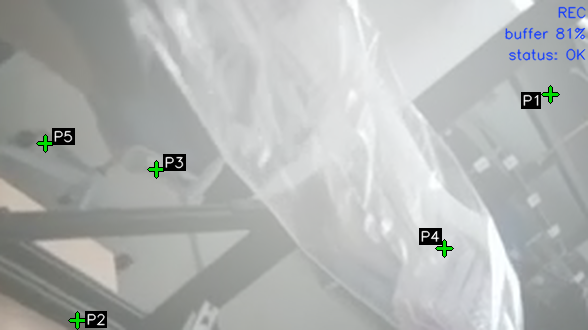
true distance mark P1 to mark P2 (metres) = 4.97
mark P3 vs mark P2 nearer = mark P2
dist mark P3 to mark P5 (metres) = 0.61
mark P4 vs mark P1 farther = mark P1
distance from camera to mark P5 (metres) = 3.05
